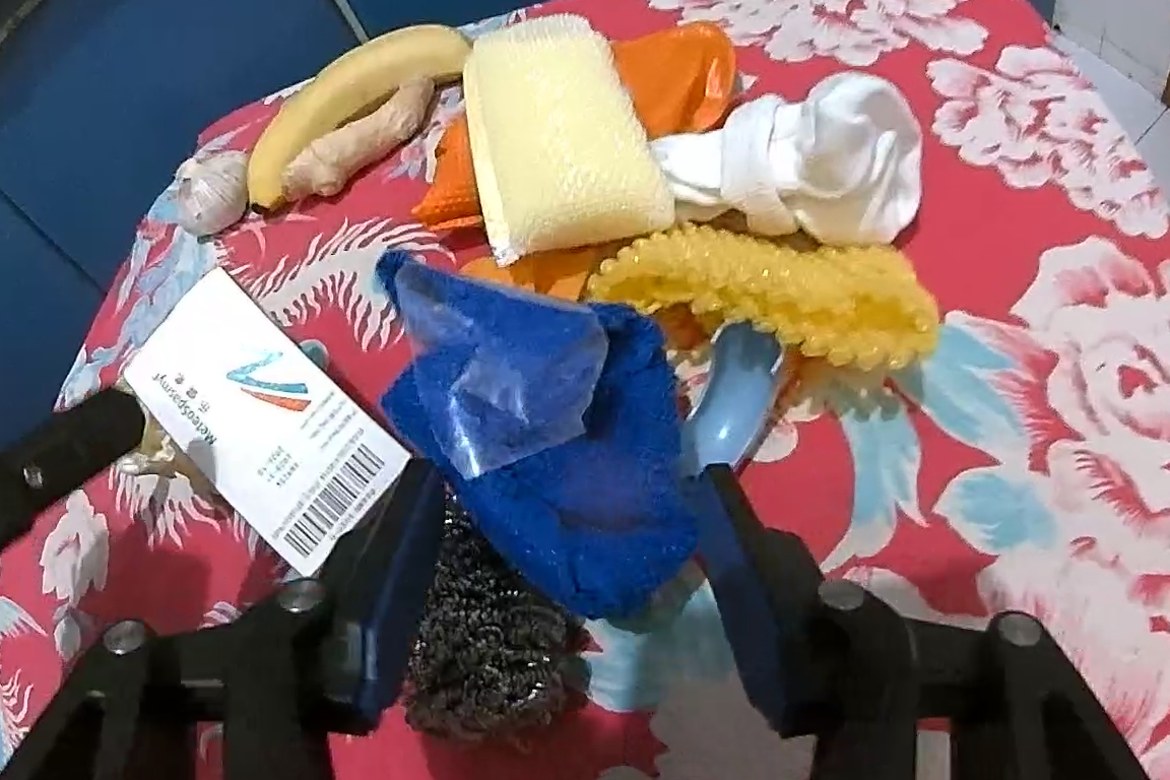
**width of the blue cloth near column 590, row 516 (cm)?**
5.9

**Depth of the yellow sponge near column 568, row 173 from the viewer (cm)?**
18.1

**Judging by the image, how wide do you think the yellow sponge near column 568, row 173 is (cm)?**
5.2

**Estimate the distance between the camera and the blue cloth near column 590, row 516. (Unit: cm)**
11.5

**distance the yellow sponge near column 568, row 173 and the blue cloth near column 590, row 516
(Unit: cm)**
10.4

